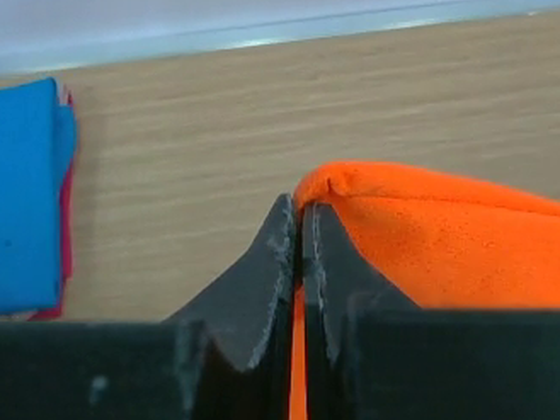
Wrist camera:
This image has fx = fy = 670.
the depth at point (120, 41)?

71.7 cm.

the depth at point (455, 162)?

65.2 cm.

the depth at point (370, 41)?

71.0 cm.

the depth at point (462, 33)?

71.3 cm.

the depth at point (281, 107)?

67.9 cm.

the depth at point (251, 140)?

66.6 cm.

